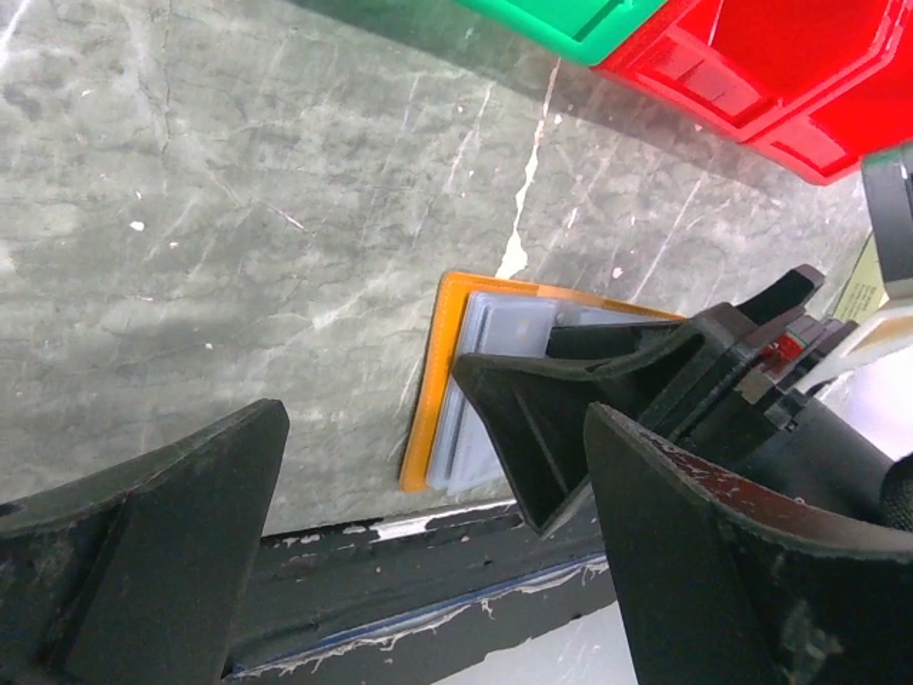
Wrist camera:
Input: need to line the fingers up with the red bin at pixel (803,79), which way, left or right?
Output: My answer: right.
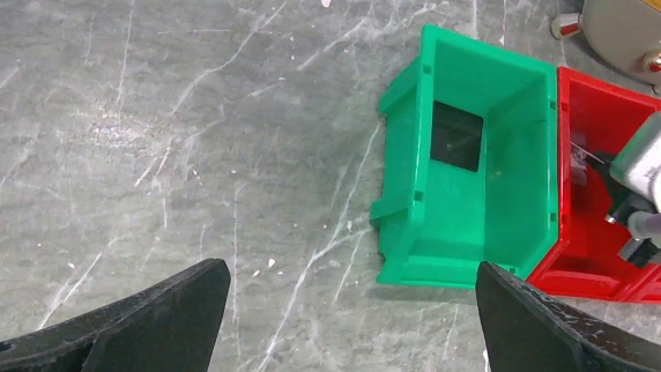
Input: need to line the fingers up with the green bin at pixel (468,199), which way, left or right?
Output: My answer: right.
